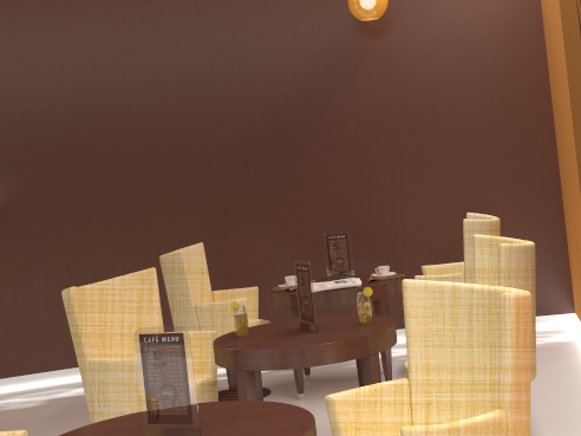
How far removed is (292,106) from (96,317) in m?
3.43

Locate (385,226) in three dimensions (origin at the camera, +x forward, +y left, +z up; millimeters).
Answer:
(8317, -758, -64)

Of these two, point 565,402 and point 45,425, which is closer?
point 565,402

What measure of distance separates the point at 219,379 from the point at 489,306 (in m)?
4.44

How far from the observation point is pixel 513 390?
10.1 ft

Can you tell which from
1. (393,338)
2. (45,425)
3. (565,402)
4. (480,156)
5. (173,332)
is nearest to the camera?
(173,332)

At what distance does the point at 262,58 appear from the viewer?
8330mm

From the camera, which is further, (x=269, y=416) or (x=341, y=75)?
(x=341, y=75)

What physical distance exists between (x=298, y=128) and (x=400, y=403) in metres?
4.89

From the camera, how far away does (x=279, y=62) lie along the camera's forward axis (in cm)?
832

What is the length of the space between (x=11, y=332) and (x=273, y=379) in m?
2.19

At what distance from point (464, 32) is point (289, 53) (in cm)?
140

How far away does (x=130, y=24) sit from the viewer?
8311mm

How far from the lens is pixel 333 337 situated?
15.6ft

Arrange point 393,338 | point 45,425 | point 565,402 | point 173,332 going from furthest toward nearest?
1. point 45,425
2. point 565,402
3. point 393,338
4. point 173,332

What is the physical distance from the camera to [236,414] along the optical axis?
3.45m

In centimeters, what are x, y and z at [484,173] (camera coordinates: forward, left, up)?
(819, -153, 35)

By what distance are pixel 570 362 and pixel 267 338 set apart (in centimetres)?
275

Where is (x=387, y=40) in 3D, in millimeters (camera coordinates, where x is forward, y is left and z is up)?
(8228, -774, 1407)

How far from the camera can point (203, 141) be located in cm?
837

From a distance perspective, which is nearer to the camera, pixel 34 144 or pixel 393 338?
pixel 393 338

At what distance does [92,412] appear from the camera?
5.05 metres

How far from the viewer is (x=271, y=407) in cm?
349
